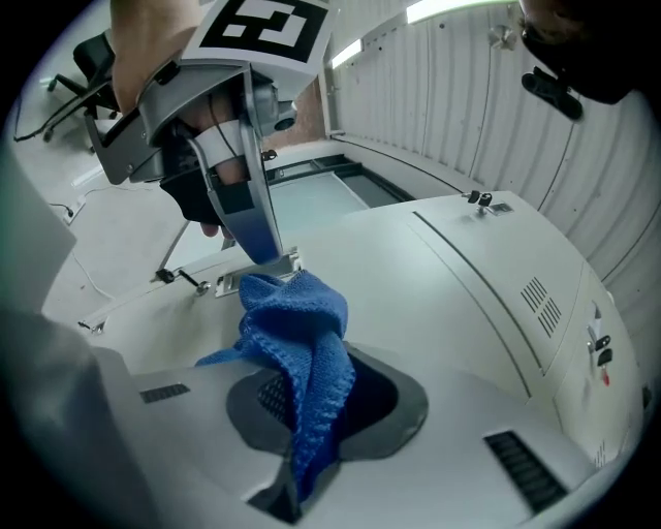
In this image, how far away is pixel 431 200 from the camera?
237 mm

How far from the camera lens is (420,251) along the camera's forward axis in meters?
0.165

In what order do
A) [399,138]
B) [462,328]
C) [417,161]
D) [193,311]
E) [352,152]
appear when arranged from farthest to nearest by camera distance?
1. [352,152]
2. [399,138]
3. [417,161]
4. [193,311]
5. [462,328]

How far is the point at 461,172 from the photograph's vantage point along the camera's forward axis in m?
1.228

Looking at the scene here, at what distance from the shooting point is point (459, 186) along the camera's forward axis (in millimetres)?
1148

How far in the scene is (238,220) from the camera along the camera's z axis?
87 mm

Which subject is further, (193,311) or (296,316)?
(193,311)

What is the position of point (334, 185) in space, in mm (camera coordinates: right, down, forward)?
(35, -1197, 2207)

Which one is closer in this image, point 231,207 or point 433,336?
point 231,207

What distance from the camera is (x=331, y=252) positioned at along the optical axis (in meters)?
0.176

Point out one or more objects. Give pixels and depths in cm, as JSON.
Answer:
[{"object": "cloth", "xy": [301, 341], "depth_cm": 8.2}]

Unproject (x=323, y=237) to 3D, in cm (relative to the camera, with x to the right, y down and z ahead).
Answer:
(-1.0, -3.5, 19.5)

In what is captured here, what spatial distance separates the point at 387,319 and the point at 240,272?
0.166 metres

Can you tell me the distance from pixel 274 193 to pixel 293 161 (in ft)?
4.114

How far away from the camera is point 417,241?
17.6 cm

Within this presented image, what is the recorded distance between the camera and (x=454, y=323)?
0.109 meters

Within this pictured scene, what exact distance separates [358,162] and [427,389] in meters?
3.242

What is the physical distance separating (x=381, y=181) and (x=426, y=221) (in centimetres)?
237.1
